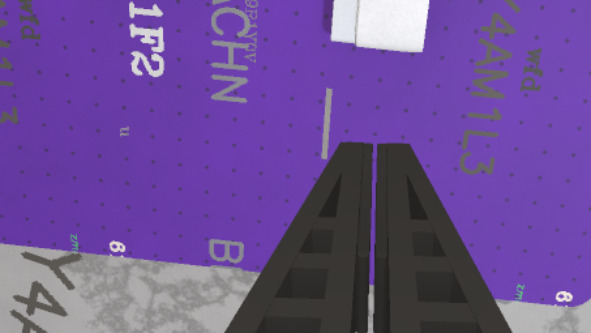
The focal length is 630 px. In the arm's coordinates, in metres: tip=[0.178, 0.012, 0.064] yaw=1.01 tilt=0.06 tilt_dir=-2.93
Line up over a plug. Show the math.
Plug: at (380, 12)
Where the gripper would land: (391, 30)
Offset right in the image ≈ -0.004 m
Offset up in the image ≈ 0.006 m
Image right, in the arm's axes = (cos(yaw), sin(yaw)) = (cos(1.01), sin(1.01)) = (0.532, 0.847)
Image up, in the arm's axes = (-sin(yaw), cos(yaw)) = (-0.847, 0.532)
Move = offset right * image right + offset up * image up = -0.004 * (0.532, 0.847) + 0.006 * (-0.847, 0.532) = (-0.007, 0.000) m
Goal = tip + move = (0.178, 0.012) + (-0.007, 0.000) = (0.171, 0.012) m
Distance to move = sqrt((-0.007)^2 + 0.000^2) = 0.007 m
Lined up before moving (within 0.02 m)? 0.007 < 0.02, so yes
